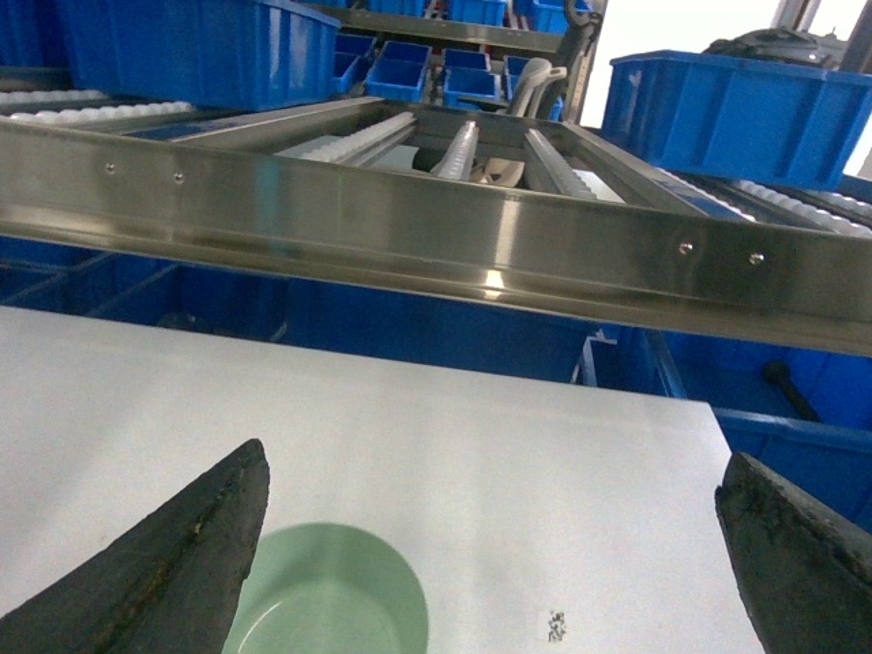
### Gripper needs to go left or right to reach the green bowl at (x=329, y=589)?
I'm going with left.

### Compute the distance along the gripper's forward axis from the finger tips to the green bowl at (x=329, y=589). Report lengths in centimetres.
It's 12.9 centimetres.

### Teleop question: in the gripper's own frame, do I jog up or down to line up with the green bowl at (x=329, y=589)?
It's down in the gripper's frame.

